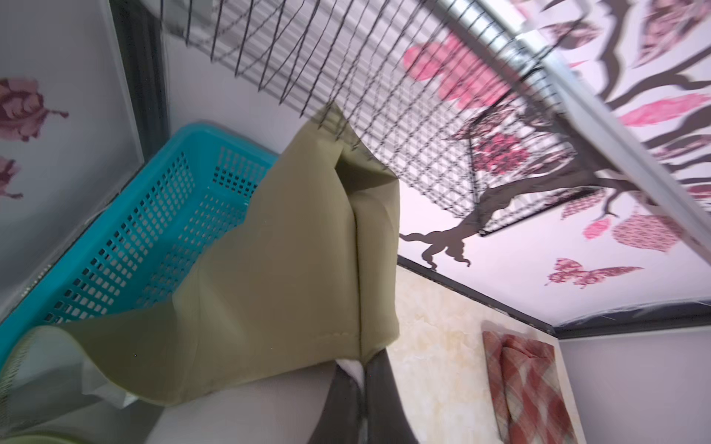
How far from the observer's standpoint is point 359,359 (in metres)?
0.080

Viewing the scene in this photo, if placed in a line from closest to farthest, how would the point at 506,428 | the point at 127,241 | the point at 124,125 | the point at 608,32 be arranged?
the point at 608,32, the point at 127,241, the point at 124,125, the point at 506,428

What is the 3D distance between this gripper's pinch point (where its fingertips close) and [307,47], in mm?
326

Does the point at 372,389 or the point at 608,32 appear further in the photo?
the point at 608,32

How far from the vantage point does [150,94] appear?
0.372 metres

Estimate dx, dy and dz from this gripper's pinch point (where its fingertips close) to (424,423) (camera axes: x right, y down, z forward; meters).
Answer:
(0.123, 0.305, 0.354)

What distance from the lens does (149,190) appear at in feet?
1.094

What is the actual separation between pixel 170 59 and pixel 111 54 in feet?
0.209

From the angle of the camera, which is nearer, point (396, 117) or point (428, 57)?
point (428, 57)

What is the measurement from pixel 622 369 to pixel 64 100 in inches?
50.86

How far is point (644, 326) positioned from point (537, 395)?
0.416 meters

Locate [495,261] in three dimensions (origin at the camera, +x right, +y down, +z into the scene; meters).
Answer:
(0.340, 0.108, 0.609)

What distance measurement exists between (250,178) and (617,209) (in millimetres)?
666

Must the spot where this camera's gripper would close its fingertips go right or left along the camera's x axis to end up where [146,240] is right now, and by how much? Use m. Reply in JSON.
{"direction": "left", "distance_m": 0.302}

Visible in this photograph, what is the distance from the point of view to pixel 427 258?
628mm

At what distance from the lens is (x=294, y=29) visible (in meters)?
0.291

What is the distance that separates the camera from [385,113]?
14.10 inches

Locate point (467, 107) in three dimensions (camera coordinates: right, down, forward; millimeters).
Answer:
(153, -138, 340)

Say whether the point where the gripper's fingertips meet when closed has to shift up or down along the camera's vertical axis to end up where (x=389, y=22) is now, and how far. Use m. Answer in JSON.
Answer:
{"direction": "up", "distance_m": 0.246}

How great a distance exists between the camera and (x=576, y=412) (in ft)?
2.225

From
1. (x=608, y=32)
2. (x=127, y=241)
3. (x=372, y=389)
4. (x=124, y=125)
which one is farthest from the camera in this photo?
(x=124, y=125)

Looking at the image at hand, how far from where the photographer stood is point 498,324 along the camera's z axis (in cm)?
66.9

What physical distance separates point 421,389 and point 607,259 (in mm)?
498

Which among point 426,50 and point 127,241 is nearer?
point 426,50

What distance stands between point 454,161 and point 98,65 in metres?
0.504

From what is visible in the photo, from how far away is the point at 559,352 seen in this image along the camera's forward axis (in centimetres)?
76.2

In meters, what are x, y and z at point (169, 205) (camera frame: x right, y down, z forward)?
(-0.291, -0.014, 0.385)
